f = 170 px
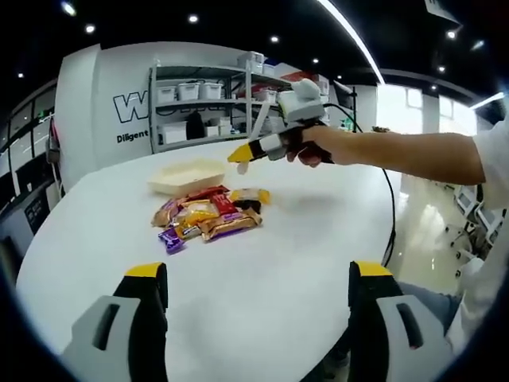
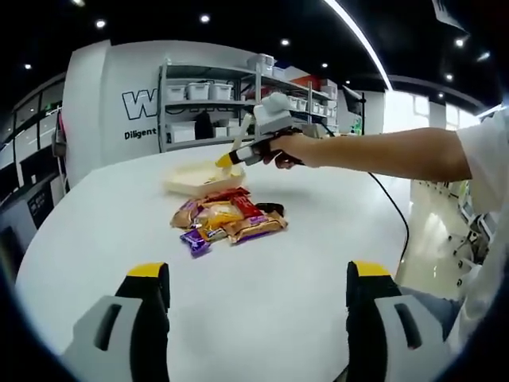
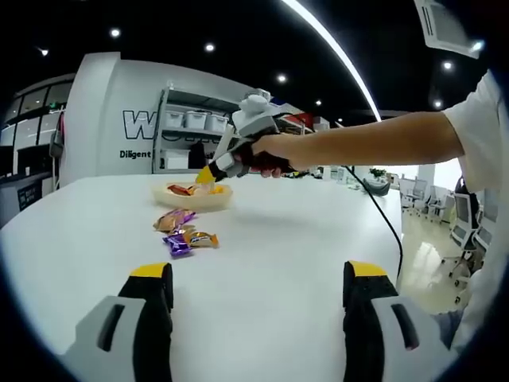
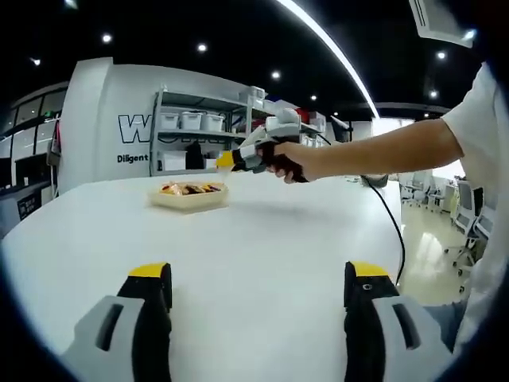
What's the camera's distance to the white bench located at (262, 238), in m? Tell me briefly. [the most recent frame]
0.231 m from the camera.
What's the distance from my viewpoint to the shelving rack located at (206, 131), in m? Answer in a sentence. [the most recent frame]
The shelving rack located at (206, 131) sits about 2.063 m away.
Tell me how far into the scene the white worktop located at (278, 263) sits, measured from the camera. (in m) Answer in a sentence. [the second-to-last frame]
That's 0.180 m.
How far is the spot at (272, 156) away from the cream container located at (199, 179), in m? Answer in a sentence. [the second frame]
My estimate is 0.207 m.
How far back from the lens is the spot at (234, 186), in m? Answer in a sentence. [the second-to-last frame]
The spot at (234, 186) sits about 0.718 m away.
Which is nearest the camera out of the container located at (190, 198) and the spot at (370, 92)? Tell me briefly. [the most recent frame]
The container located at (190, 198), I think.
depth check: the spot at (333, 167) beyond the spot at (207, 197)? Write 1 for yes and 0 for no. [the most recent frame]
0
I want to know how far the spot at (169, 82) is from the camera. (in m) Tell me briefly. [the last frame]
Looks like 1.954 m.
